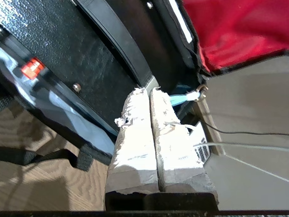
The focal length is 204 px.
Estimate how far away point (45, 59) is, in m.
0.224
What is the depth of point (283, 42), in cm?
27.5
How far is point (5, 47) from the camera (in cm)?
20.4
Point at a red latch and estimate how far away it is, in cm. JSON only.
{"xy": [33, 67], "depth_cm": 22.9}
